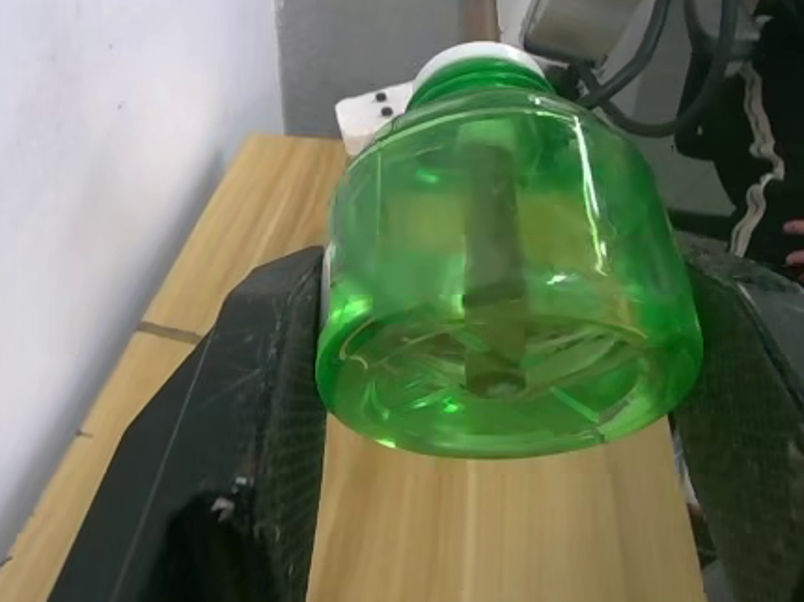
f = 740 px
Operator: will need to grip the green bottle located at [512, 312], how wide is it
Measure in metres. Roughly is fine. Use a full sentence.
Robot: The physical width of the green bottle located at [512, 312] comes out to 0.04 metres.
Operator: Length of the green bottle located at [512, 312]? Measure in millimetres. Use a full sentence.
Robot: The true length of the green bottle located at [512, 312], not its pixel size, is 55 millimetres.
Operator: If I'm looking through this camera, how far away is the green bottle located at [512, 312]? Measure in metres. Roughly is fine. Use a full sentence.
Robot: The camera sees the green bottle located at [512, 312] at a depth of 0.07 metres.
